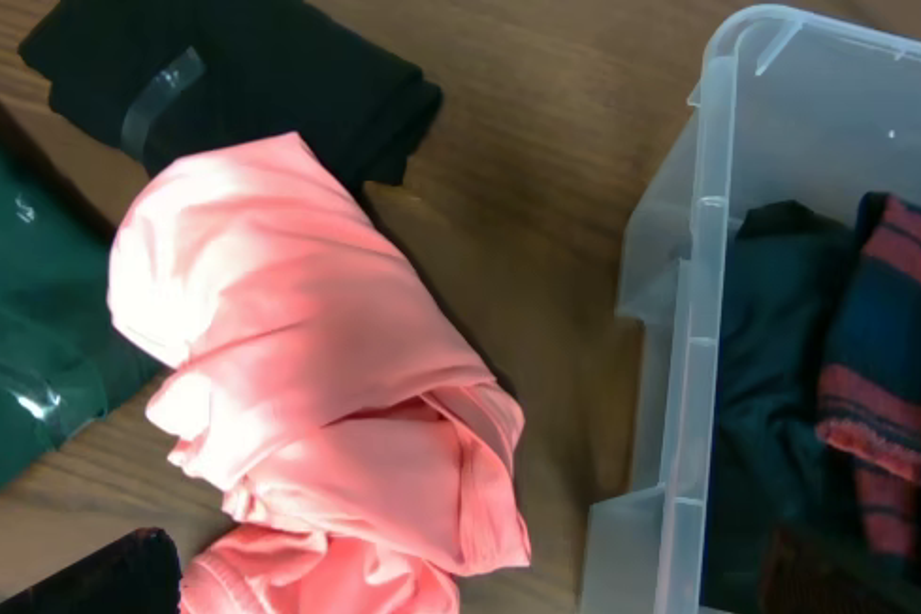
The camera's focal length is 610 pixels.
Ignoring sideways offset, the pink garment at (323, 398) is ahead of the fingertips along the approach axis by 13.9 centimetres.
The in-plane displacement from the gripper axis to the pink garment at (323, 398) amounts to 5.3 centimetres to the left and 5.6 centimetres down.
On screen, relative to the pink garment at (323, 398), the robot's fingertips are lower.
